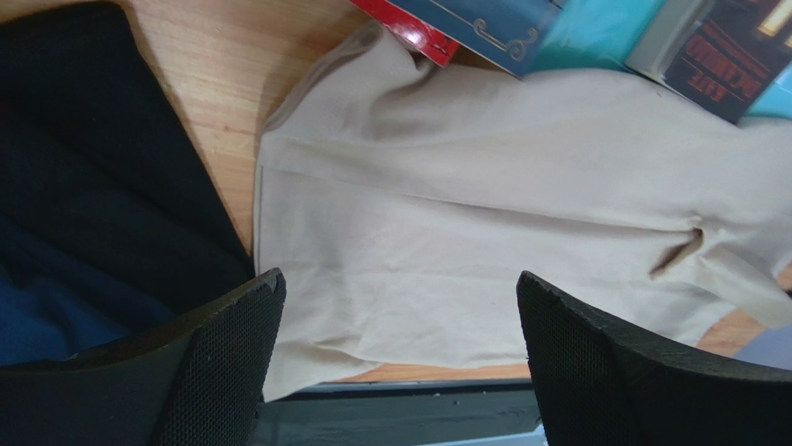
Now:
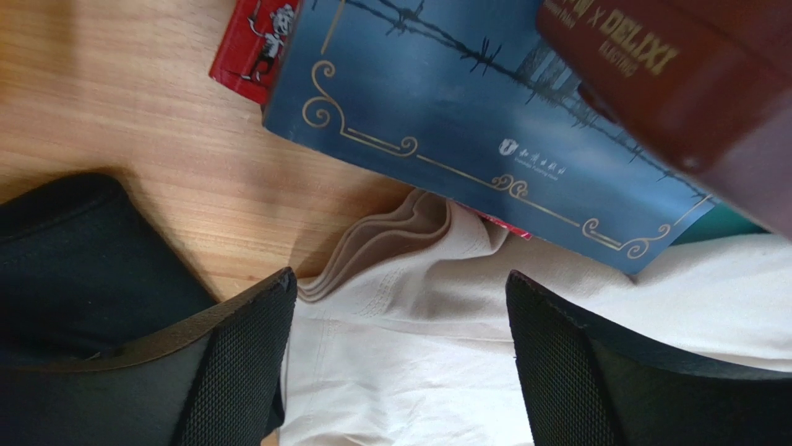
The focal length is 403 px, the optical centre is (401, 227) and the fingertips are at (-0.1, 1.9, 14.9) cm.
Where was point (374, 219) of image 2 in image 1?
[324, 63]
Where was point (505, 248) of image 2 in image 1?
[427, 76]
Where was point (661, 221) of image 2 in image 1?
[527, 23]
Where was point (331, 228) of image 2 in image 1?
[290, 72]
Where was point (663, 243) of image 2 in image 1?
[534, 46]
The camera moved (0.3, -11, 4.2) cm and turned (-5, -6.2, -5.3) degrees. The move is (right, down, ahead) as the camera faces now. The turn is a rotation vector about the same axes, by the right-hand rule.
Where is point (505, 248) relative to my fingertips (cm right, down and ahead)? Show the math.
Match in image 1: (427, 76)
Lens distortion: small
Without the rotation = (427, 76) rotated by (5, 6.2, 5.3) degrees = (489, 37)
Parallax in y = 37 - 248 = -211 px
Pixels from centre = 37 - 227 = -190 px
Depth = (focal length * move down - pixels from centre * move ahead) / parallax = (403 * (-11) - (-190) * 4.2) / (-211) = (-4433 - (-798)) / (-211) = -3635 / (-211) = 17.2 cm
Right of the camera = (x - centre x) * depth / focal length = (505 - 401) * 17.2 / 403 = 4.4 cm
Down from the camera = (y - centre y) * depth / focal length = (248 - 227) * 17.2 / 403 = 0.9 cm
From the fingertips = (right, down, depth) - fingertips = (4.4, 0.9, 17.2) - (-0.1, 1.9, 14.9) = (4.5, -1.0, 2.3) cm
Would the fingertips close on that exact spot? no
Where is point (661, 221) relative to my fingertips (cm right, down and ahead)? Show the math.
Match in image 1: (527, 23)
Lens distortion: small
Without the rotation = (527, 23) rotated by (5, 6.2, 5.3) degrees = (607, -18)
Parallax in y = -18 - 221 = -239 px
Pixels from centre = -18 - 227 = -245 px
Depth = (focal length * move down - pixels from centre * move ahead) / parallax = (403 * (-11) - (-245) * 4.2) / (-239) = (-4433 - (-1029)) / (-239) = -3404 / (-239) = 14.2 cm
Right of the camera = (x - centre x) * depth / focal length = (661 - 401) * 14.2 / 403 = 9.2 cm
Down from the camera = (y - centre y) * depth / focal length = (221 - 227) * 14.2 / 403 = -0.2 cm
From the fingertips = (right, down, depth) - fingertips = (9.2, -0.2, 14.2) - (-0.1, 1.9, 14.9) = (9.3, -2.1, -0.7) cm
Would the fingertips close on that exact spot? no
